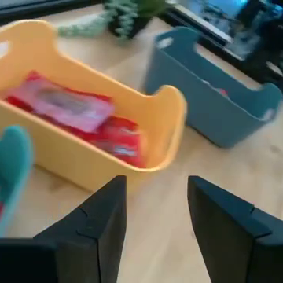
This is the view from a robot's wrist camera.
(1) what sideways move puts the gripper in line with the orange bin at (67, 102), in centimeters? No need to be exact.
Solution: left: 9 centimeters
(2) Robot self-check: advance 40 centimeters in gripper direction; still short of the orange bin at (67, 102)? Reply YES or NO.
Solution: NO
